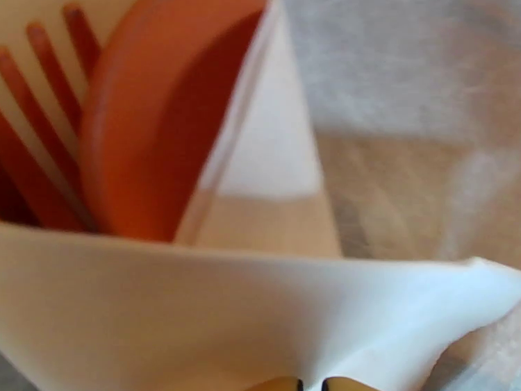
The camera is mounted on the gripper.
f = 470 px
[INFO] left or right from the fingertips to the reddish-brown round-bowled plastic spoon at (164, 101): Left
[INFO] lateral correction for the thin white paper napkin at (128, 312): Left
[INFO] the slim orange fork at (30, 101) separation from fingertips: 7.1 centimetres
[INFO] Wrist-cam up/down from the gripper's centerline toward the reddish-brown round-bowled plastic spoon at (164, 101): Up
